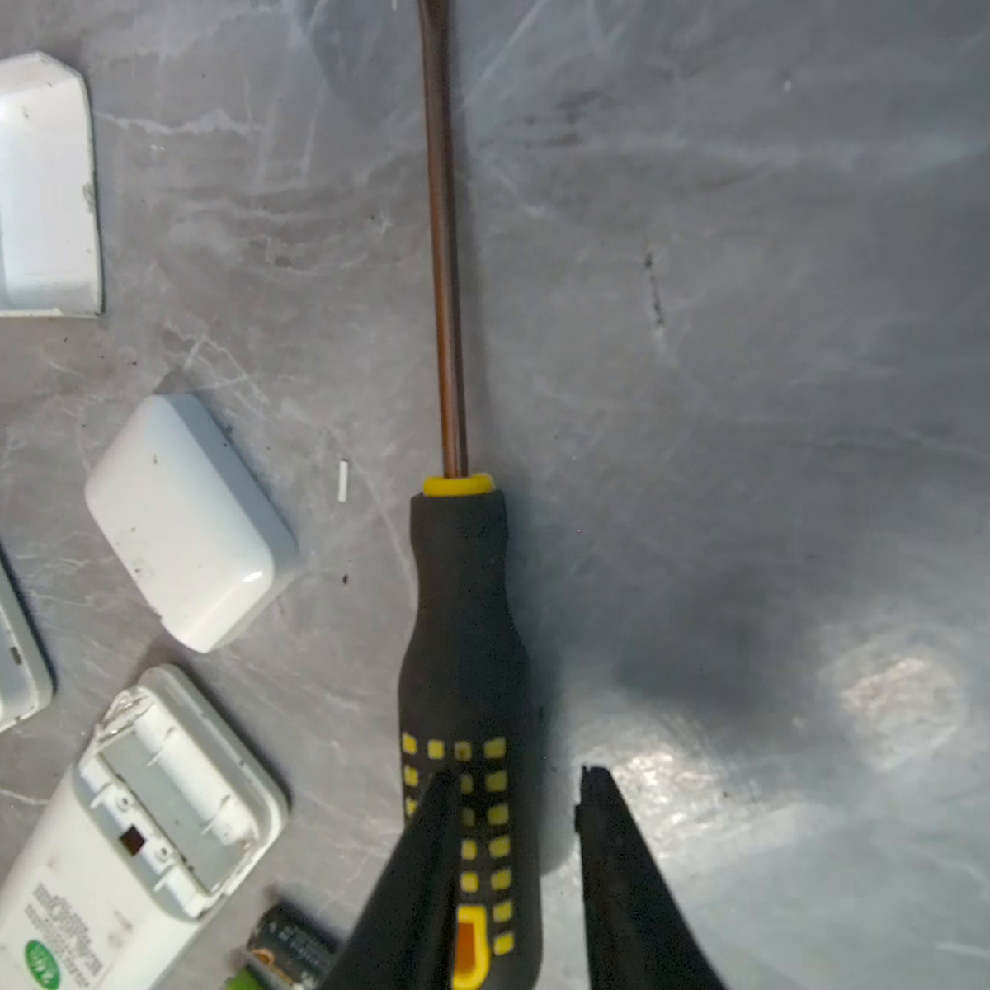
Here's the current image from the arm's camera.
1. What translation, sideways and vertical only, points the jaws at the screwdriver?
Left 8 mm; up 7 mm
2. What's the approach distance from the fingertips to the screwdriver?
7 mm
